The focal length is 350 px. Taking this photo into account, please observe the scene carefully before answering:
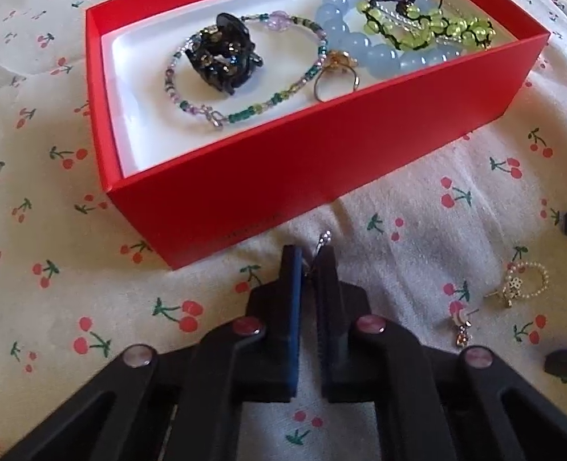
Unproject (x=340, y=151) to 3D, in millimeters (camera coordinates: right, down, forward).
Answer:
(17, -24, 103)

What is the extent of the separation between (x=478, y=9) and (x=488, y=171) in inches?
3.22

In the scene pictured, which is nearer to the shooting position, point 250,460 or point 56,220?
point 250,460

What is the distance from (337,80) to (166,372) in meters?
0.10

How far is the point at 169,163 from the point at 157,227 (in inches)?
0.98

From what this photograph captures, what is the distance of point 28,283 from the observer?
111 mm

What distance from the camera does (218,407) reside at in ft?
0.20

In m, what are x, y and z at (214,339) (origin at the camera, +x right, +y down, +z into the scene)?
(-0.016, 0.026, 0.078)

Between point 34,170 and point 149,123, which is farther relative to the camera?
point 34,170

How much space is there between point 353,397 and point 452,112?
0.10 metres

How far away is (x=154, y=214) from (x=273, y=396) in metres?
0.05

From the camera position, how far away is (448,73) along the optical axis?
0.301ft

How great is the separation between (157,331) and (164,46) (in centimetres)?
10.5

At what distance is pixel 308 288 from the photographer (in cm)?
12.2

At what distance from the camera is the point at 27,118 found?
5.41 inches

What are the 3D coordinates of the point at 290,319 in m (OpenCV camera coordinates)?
(0.002, 0.022, 0.085)

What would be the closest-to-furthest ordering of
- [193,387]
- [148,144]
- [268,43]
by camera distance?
[193,387] → [148,144] → [268,43]

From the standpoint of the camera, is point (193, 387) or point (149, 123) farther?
point (149, 123)

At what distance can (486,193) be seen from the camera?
13.2cm

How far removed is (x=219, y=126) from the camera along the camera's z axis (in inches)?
4.03

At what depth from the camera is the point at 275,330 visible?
8.3 centimetres

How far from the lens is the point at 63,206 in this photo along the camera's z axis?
0.12m

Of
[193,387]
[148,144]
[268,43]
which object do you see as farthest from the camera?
[268,43]
